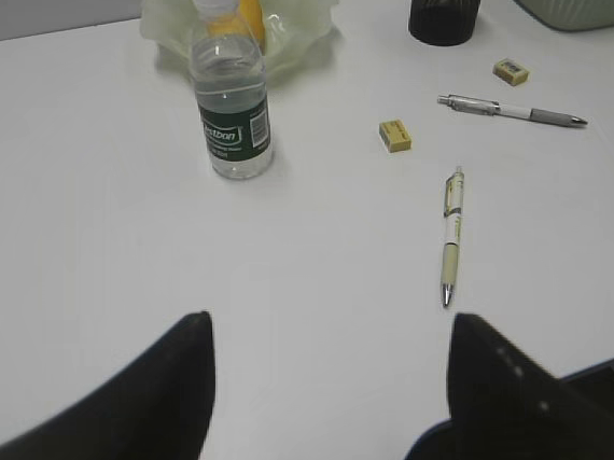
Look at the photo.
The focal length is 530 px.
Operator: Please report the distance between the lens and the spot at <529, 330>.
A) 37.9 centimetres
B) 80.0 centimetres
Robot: A)
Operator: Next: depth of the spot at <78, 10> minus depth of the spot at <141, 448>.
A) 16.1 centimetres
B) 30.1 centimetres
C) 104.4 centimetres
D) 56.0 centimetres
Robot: D)
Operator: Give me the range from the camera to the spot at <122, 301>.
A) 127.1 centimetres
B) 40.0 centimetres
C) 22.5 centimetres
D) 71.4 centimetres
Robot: B)
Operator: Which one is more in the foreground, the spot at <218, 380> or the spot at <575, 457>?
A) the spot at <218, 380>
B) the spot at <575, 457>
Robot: B)
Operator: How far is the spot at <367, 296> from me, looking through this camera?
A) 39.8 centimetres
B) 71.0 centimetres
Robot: A)
